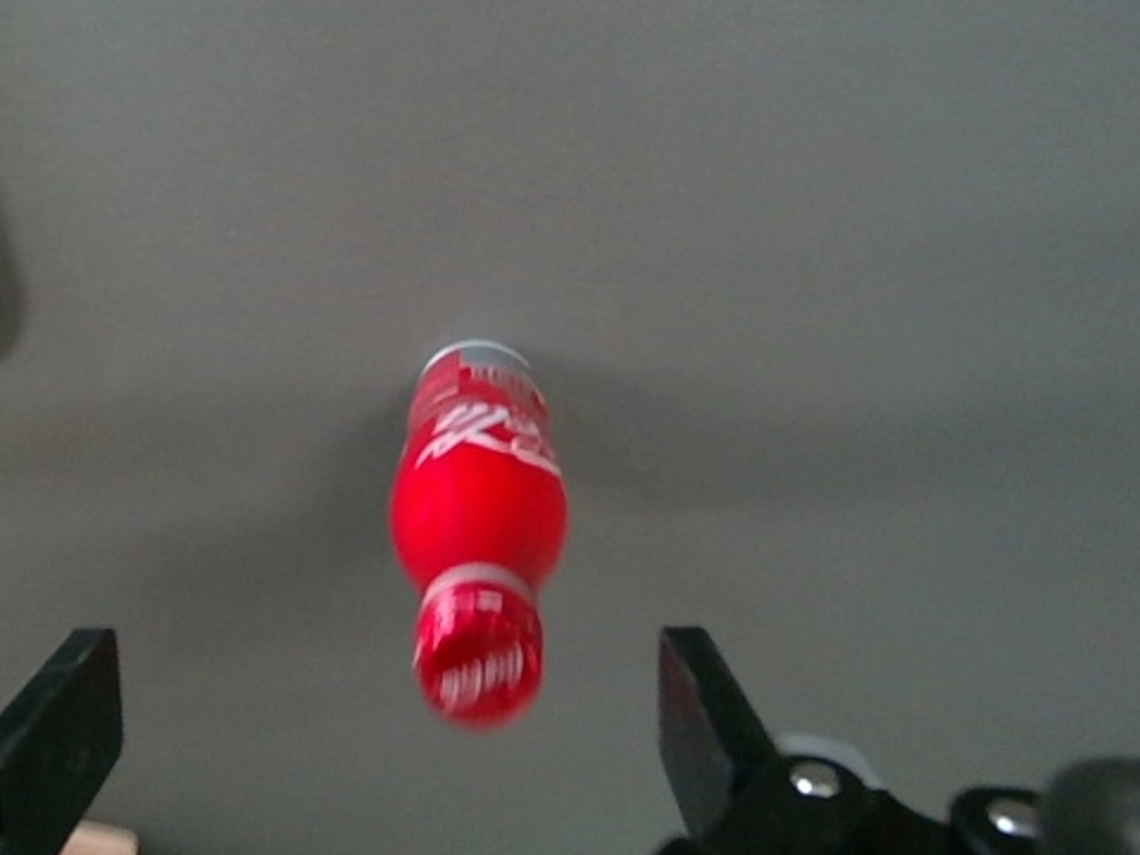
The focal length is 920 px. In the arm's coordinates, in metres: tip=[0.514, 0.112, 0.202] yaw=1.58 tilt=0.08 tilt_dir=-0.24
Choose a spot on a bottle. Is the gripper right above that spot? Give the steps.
Bottle: pixel (477, 515)
Where the gripper would land: (414, 422)
Offset right in the picture ≈ 0.018 m
Offset up in the picture ≈ -0.008 m
Picture right, in the arm's axes = (cos(yaw), sin(yaw)) = (cos(1.58), sin(1.58)) = (-0.009, 1.000)
Picture up, in the arm's axes = (-sin(yaw), cos(yaw)) = (-1.000, -0.009)
Move = offset right * picture right + offset up * picture up = 0.018 * (-0.009, 1.000) + (-0.008) * (-1.000, -0.009) = (0.008, 0.018) m
Goal = tip + move = (0.514, 0.112) + (0.008, 0.018) = (0.522, 0.130) m
Distance to move = sqrt(0.008^2 + 0.018^2) = 0.01970 m
Lined up (within 0.02 m)? 0.01970 < 0.02, so yes
